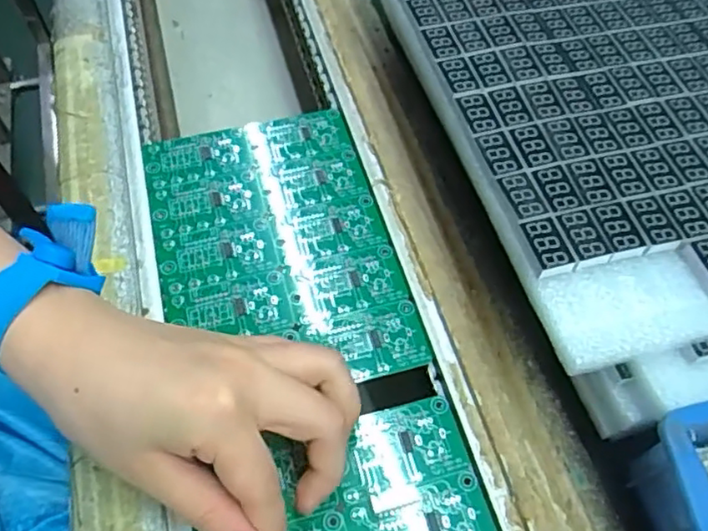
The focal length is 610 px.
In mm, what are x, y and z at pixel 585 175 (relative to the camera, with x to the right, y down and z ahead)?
(96, -37, 255)

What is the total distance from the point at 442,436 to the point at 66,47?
350mm

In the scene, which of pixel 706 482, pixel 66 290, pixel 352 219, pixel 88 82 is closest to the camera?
pixel 706 482

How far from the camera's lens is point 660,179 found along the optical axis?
10.05 inches

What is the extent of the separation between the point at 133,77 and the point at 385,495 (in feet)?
1.04

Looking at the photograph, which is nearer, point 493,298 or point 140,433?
point 140,433

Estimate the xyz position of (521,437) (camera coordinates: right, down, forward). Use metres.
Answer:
(0.076, 0.078, 0.280)

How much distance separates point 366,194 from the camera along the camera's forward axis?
362 mm

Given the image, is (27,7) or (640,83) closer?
(640,83)

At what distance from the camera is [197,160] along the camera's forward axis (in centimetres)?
37.6

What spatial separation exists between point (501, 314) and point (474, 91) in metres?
0.11

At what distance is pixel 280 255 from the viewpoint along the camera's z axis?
1.121ft

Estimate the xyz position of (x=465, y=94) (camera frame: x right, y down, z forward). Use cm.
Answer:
(5.1, -7.8, 27.9)

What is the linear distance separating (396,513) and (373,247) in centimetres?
14.1

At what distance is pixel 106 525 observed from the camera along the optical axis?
0.26 m

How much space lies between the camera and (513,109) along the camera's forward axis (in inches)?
10.80

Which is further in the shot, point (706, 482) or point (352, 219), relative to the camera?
point (352, 219)

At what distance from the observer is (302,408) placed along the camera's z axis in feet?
0.81

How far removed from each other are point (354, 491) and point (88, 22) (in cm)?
36.3

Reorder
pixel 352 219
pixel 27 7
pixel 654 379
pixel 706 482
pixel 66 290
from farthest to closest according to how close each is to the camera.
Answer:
pixel 27 7, pixel 352 219, pixel 66 290, pixel 654 379, pixel 706 482

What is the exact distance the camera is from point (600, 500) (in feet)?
0.86

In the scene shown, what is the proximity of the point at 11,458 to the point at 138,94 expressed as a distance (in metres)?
0.25

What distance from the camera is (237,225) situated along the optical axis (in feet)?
1.15
